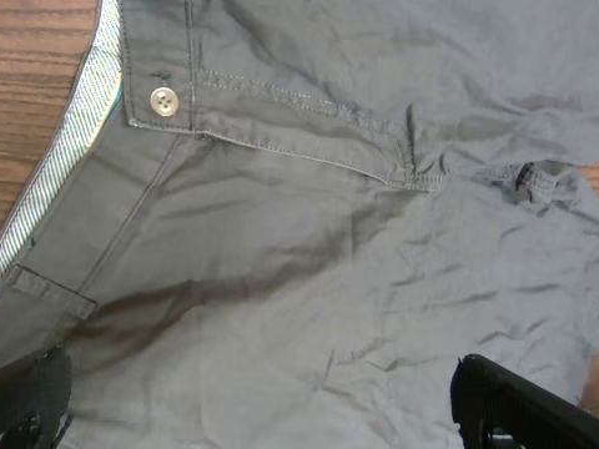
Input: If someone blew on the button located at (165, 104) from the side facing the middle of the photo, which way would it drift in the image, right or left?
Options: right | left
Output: left
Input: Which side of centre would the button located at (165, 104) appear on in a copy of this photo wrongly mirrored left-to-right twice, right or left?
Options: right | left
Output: left
